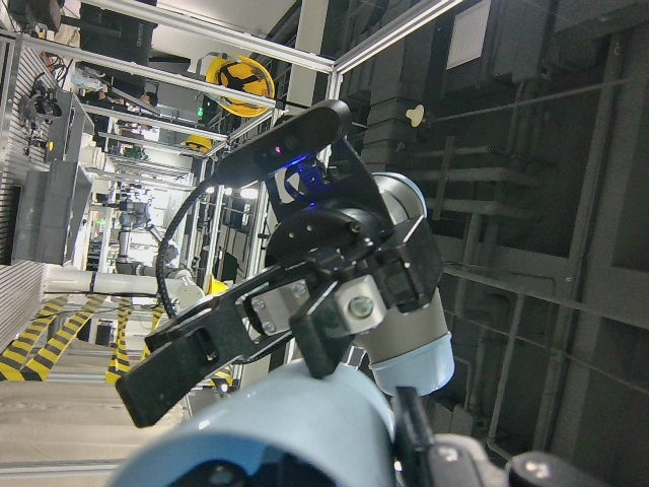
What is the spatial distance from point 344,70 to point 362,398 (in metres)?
1.239

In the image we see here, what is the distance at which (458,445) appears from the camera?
116 mm

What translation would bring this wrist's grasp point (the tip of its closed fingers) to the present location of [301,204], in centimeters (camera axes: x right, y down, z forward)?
(-2.8, -8.2, 12.6)

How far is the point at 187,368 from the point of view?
20.9 centimetres

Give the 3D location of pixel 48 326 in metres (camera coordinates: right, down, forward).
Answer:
(-1.229, 0.356, 2.065)

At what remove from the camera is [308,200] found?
0.931 ft

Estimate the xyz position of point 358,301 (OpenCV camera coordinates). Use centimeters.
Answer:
(1.1, 2.1, 17.2)

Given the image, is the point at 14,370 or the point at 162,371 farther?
the point at 14,370

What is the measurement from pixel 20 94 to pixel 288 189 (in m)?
1.763

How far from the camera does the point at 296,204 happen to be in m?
0.289

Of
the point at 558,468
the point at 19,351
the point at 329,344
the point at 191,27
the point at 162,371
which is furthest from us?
the point at 19,351

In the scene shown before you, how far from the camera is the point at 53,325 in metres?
2.096

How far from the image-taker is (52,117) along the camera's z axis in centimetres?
188.1

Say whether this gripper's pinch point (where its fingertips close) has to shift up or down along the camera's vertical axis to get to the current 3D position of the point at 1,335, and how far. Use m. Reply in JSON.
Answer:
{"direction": "down", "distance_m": 0.280}

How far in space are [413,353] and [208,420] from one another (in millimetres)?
295

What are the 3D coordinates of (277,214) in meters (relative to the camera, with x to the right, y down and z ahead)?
(-0.031, -0.019, 0.292)

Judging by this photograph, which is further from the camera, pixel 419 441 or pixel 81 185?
pixel 81 185

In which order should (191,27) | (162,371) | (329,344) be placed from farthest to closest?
(191,27) → (162,371) → (329,344)

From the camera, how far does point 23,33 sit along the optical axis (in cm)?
157.5

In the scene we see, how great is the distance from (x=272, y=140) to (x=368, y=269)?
0.129m

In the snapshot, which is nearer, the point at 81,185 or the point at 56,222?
the point at 56,222

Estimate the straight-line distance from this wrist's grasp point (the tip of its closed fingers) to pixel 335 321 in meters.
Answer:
0.033

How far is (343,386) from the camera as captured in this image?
14.5 cm

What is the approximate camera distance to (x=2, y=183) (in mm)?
1556

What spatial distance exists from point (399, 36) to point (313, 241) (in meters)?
0.901

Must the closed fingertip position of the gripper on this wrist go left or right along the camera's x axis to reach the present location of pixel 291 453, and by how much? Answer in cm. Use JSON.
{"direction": "left", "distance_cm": 2.1}

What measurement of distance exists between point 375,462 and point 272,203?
20.0cm
